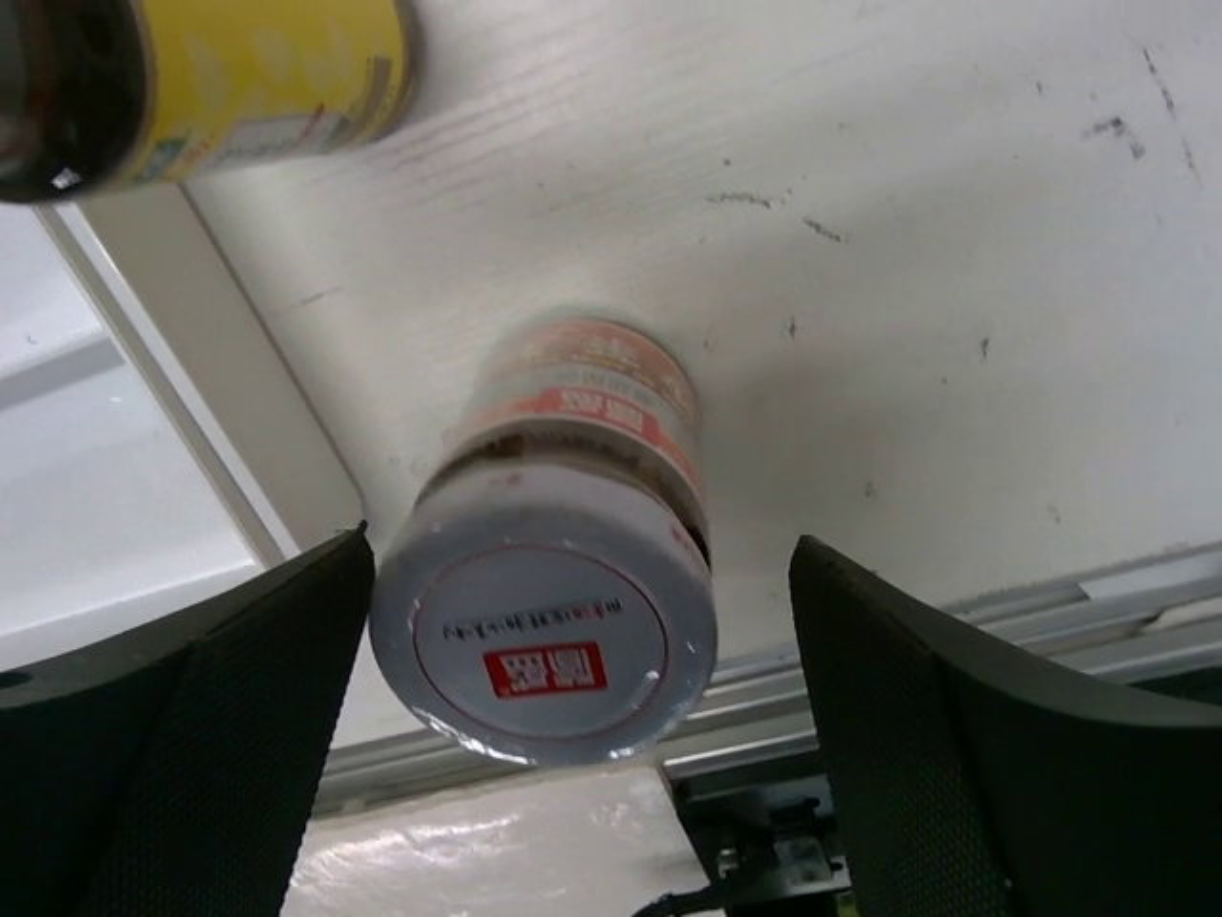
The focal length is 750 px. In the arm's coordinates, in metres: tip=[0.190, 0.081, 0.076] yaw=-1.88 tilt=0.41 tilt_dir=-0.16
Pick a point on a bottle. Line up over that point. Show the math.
Bottle: at (125, 94)
Where the gripper would land: (579, 553)
Offset right in the image ≈ -0.046 m
Offset up in the image ≈ 0.082 m
Image right, in the arm's axes = (cos(yaw), sin(yaw)) = (cos(-1.88), sin(-1.88)) = (-0.304, -0.953)
Image up, in the arm's axes = (-sin(yaw), cos(yaw)) = (0.953, -0.304)
Move = offset right × image right + offset up × image up = -0.046 × (-0.304, -0.953) + 0.082 × (0.953, -0.304) = (0.092, 0.019) m
Target = tip + move = (0.190, 0.081) + (0.092, 0.019) = (0.282, 0.100) m
Distance to move = √(0.092² + 0.019²) = 0.094 m
Lined up before moving (within 0.02 m)? 0.094 ≥ 0.02, so no
